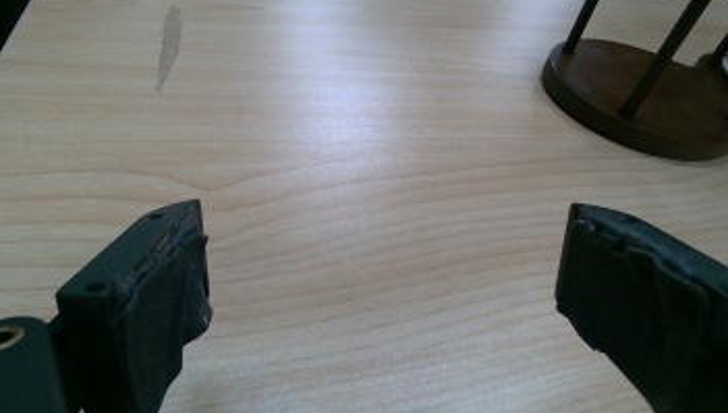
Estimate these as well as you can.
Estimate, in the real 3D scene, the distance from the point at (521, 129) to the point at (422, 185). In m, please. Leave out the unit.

0.076

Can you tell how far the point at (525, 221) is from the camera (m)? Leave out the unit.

0.180

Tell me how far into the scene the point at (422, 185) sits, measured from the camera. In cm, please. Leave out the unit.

18.4

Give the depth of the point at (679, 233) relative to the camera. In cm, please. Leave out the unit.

19.2

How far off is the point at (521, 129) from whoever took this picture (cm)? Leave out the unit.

22.8

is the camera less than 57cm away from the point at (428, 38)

yes

